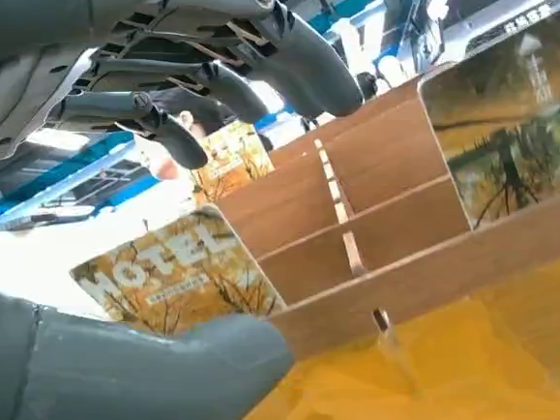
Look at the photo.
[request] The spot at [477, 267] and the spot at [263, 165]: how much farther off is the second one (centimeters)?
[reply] 14.5
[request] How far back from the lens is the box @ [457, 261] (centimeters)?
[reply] 10.7
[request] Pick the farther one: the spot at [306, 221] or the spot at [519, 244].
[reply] spot at [306, 221]
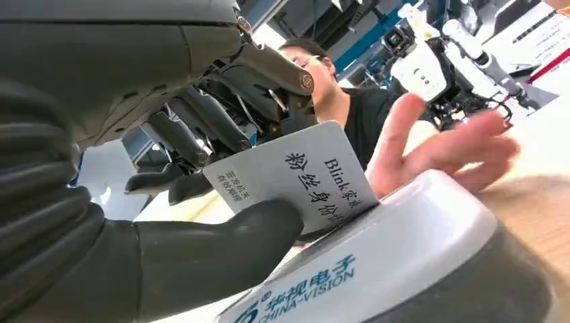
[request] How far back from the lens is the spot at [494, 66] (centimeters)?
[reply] 155.7
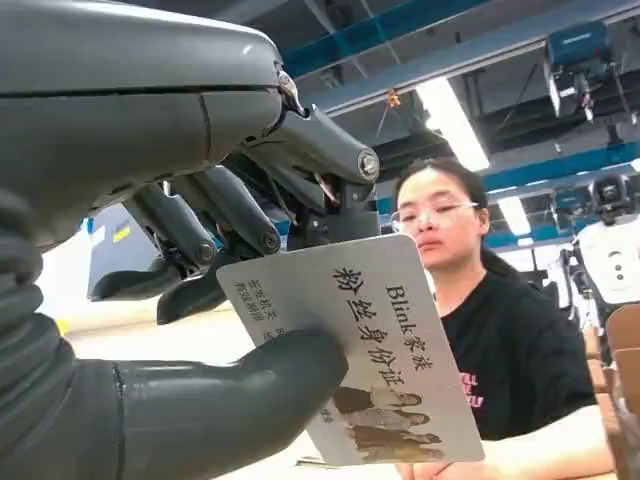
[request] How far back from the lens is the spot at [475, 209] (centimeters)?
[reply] 77.5
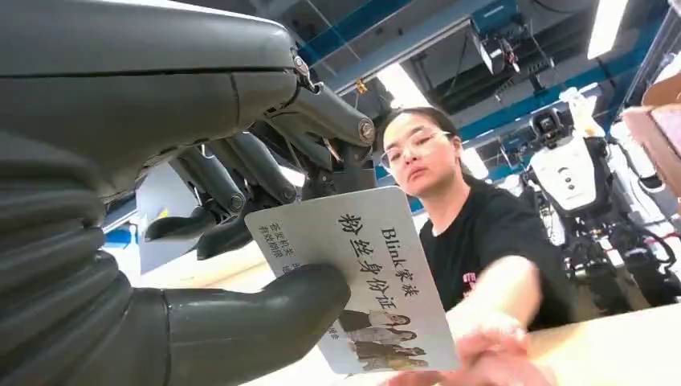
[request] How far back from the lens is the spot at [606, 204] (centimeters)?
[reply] 162.0
